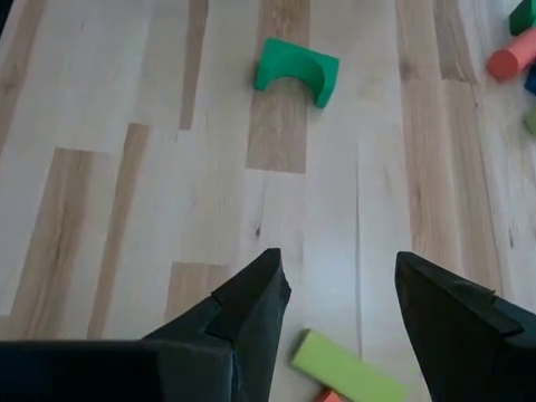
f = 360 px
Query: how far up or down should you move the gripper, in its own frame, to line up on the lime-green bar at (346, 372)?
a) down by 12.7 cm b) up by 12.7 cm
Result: a) down by 12.7 cm
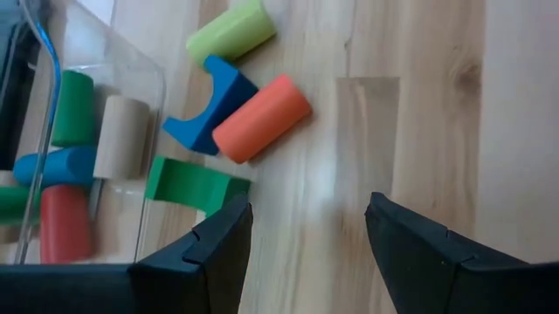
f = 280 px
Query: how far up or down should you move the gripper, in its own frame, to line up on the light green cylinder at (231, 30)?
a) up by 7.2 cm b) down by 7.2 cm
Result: a) up by 7.2 cm
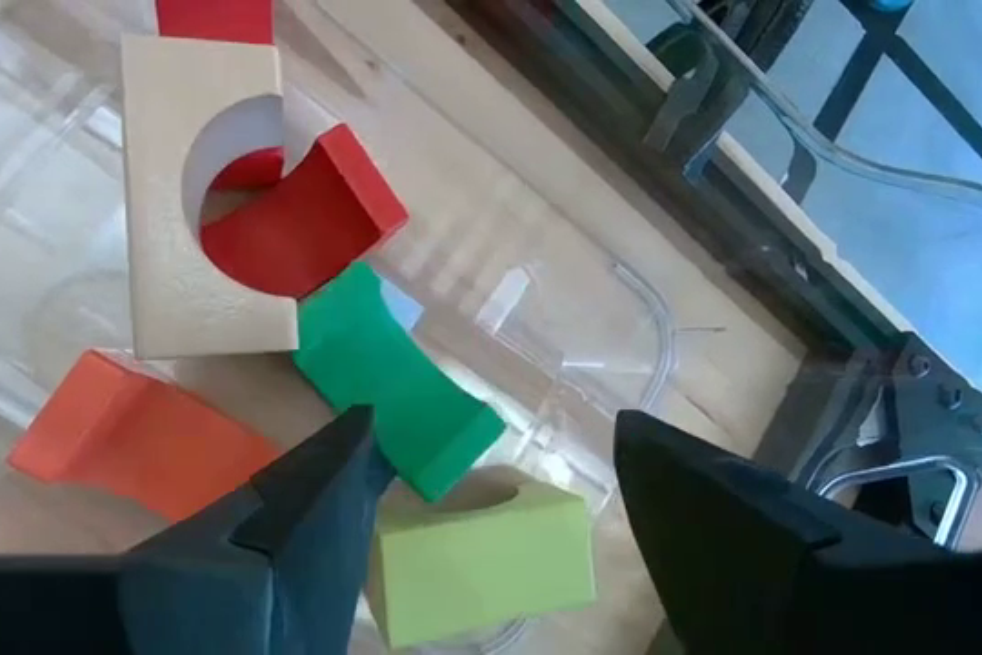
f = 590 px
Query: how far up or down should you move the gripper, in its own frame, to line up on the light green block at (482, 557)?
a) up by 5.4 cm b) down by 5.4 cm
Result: b) down by 5.4 cm
